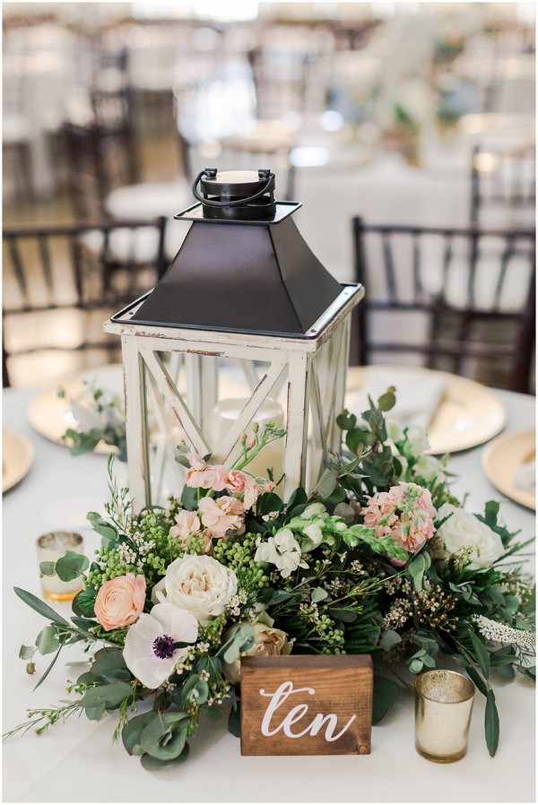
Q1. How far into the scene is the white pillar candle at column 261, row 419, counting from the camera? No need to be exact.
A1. Approx. 124 centimetres.

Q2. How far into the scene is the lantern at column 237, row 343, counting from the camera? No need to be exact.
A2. Approx. 113 centimetres.

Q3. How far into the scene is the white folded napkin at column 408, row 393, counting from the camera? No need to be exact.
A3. Approx. 169 centimetres.

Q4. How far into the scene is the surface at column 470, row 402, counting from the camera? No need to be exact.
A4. Approx. 172 centimetres.

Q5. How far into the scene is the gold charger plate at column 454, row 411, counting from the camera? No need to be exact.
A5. Approx. 169 centimetres.

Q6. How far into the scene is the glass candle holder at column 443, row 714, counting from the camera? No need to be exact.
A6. Approx. 108 centimetres.

